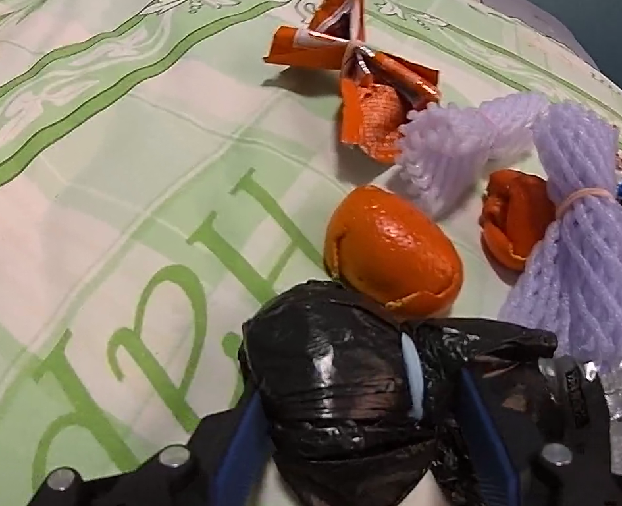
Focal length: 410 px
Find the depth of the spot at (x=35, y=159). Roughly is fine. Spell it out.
one hundred sixty-eight millimetres
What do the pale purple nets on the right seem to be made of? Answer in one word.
foam
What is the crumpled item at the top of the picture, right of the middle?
It is a crumpled, shiny orange wrapper.
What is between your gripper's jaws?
a bundled black plastic bag
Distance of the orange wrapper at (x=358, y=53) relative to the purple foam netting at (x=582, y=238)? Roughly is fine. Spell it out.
one hundred sixty-three millimetres
